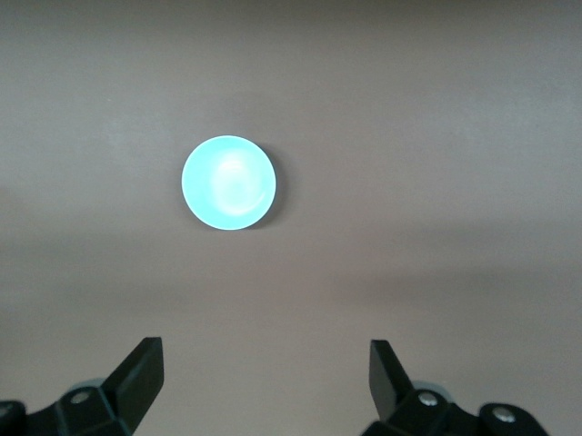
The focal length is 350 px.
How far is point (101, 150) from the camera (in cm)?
48.9
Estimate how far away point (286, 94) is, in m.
0.470
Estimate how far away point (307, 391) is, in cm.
52.3
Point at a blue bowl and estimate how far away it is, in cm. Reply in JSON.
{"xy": [229, 182], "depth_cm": 48.1}
